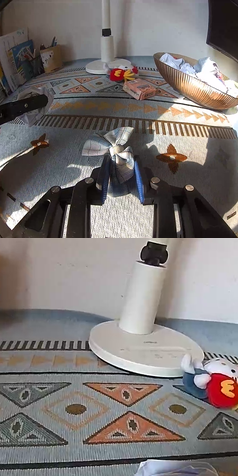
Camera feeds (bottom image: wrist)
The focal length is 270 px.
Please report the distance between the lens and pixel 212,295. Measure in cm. About 46.8 cm from the camera.
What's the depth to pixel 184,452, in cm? Estimated at 20.6 cm.
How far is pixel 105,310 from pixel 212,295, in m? ~0.190 m
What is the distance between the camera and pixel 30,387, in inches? Around 10.4 in.
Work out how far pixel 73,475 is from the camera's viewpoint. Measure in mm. It's roughly 172 mm from the lens.
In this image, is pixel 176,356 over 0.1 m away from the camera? Yep.
